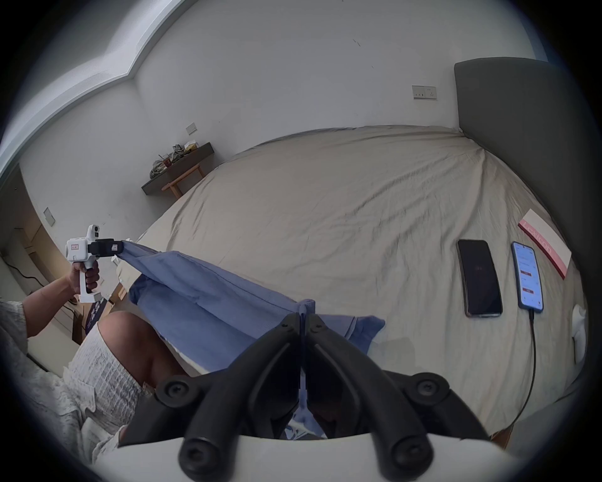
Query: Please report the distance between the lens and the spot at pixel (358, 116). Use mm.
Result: 1039
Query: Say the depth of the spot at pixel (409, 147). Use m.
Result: 0.623
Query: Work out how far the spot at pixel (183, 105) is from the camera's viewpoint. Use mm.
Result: 1279
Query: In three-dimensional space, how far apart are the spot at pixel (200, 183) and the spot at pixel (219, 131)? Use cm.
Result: 75.8
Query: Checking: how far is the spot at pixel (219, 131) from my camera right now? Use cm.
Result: 146.6
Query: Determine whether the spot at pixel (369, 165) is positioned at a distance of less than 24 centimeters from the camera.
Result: No
